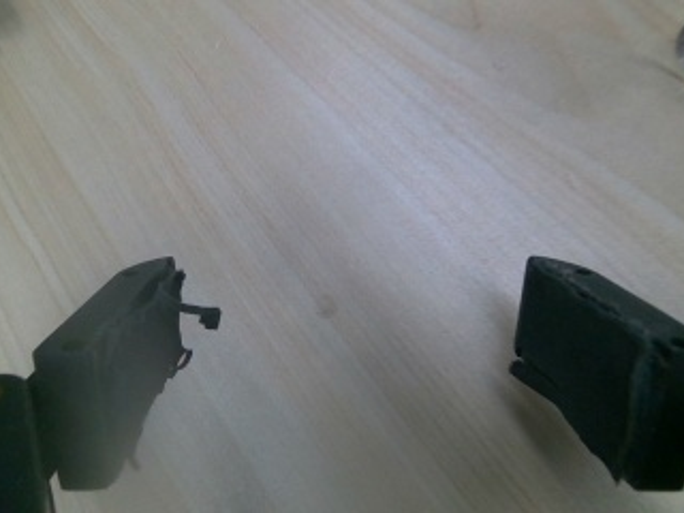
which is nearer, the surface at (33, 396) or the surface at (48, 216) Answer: surface at (33, 396)
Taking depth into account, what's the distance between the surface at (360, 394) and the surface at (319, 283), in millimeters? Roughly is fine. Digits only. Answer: 32
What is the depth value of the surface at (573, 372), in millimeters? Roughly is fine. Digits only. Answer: 82
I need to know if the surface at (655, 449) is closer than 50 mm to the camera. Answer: No
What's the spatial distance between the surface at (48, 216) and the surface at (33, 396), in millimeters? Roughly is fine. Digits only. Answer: 119
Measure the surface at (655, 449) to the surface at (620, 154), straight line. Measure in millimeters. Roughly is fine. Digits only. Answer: 83
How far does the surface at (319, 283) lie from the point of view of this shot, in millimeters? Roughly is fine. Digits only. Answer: 133
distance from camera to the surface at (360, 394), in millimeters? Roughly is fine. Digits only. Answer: 124
